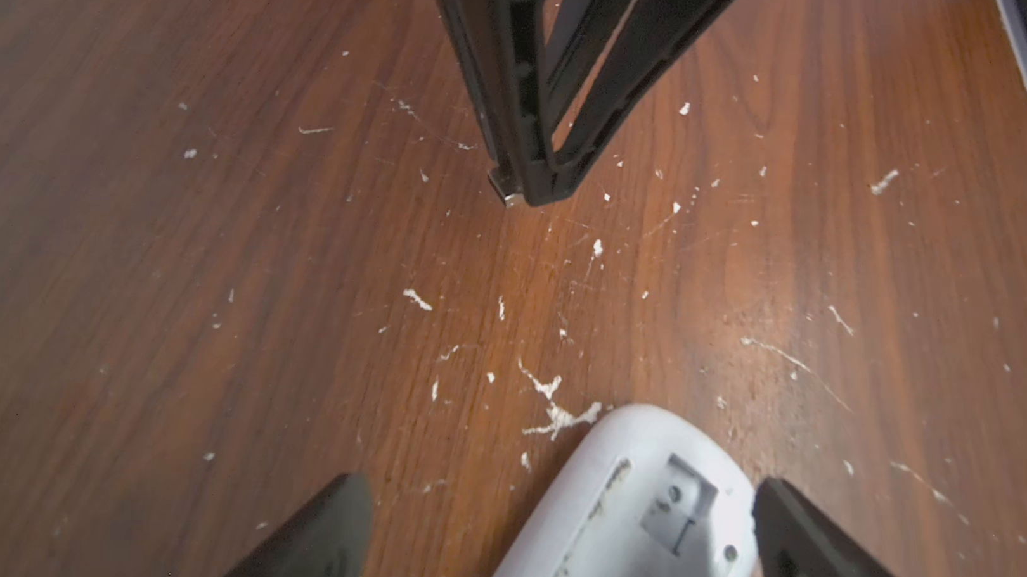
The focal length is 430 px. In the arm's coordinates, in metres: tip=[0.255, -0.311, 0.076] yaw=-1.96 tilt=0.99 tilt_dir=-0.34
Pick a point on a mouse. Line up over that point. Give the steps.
Mouse: at (634, 488)
Where the gripper would land: (564, 484)
Gap right in the picture ≈ 0.020 m
Gap up in the picture ≈ -0.001 m
Picture right, in the arm's axes = (cos(yaw), sin(yaw)) = (cos(-1.96), sin(-1.96)) = (-0.379, -0.925)
Picture up, in the arm's axes = (-sin(yaw), cos(yaw)) = (0.925, -0.379)
Move = gap right × picture right + gap up × picture up = 0.020 × (-0.379, -0.925) + (-0.001) × (0.925, -0.379) = (-0.009, -0.018) m
Goal = tip + move = (0.255, -0.311) + (-0.009, -0.018) = (0.246, -0.329) m
Distance to move = √((-0.009)² + (-0.018)²) = 0.02012 m
Lined up already (within 0.02 m)? 0.02012 ≥ 0.02, so no
